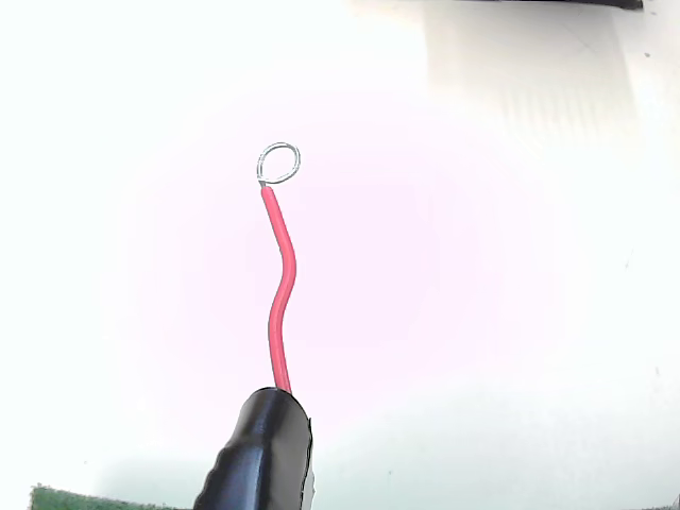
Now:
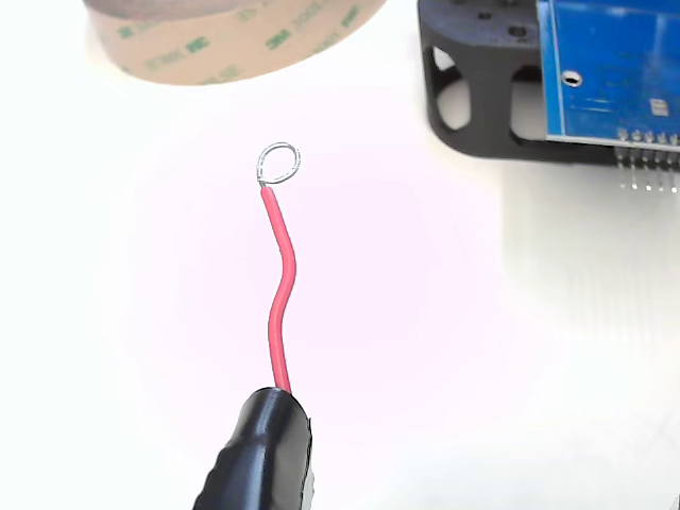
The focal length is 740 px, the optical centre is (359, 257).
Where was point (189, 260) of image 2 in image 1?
[94, 122]
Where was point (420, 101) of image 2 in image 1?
out of view
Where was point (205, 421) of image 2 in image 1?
[110, 284]
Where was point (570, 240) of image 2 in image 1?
[499, 72]
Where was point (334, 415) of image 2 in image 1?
[247, 264]
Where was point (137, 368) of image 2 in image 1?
[40, 237]
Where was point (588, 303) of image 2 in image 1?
[524, 133]
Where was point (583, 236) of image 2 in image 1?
[514, 68]
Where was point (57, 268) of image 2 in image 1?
out of view
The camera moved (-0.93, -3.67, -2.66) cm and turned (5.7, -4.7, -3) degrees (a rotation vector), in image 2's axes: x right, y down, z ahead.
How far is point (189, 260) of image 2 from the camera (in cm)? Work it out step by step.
Match in image 1: (94, 122)
Lens distortion: too large to triangulate
Depth by eye ~ 34.1 cm
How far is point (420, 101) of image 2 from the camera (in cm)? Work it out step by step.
Match in image 1: out of view, so can't triangulate
Depth by eye ~ 37.7 cm
